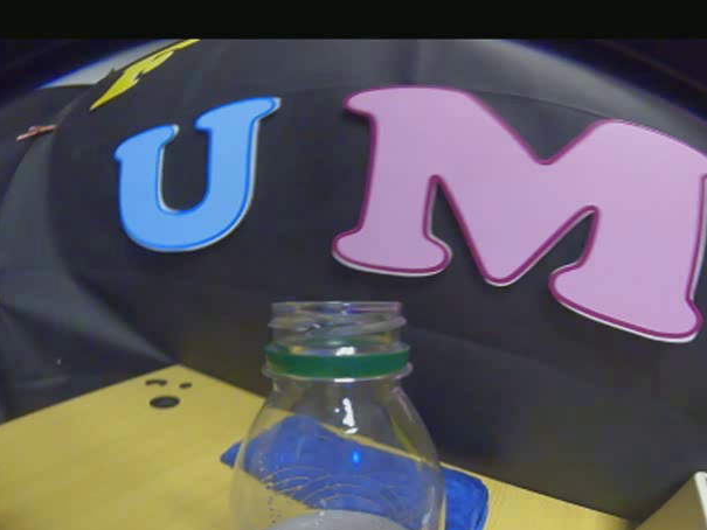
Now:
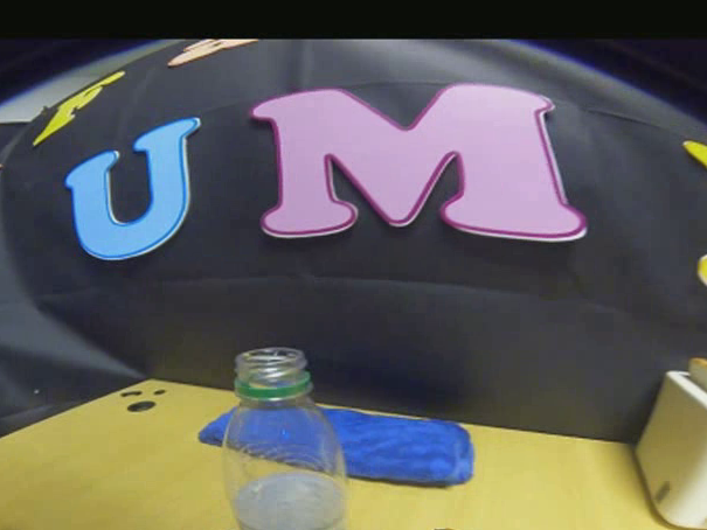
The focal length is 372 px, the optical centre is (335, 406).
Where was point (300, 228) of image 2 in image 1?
[378, 261]
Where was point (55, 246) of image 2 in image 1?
[97, 223]
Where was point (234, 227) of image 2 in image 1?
[298, 240]
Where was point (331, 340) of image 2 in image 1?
hidden
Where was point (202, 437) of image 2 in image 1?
[230, 467]
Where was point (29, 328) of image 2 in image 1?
[61, 301]
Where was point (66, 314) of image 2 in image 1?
[101, 293]
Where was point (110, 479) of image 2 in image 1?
[130, 503]
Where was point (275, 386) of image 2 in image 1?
moved
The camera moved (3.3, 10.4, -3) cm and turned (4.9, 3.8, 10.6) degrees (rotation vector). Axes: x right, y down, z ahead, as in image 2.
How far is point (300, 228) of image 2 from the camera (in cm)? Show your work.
Match in image 1: (378, 261)
Lens distortion: too large to triangulate
Estimated depth ≈ 43.0 cm
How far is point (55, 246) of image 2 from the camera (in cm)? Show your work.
Match in image 1: (97, 223)
Lens distortion: too large to triangulate
Estimated depth ≈ 48.3 cm
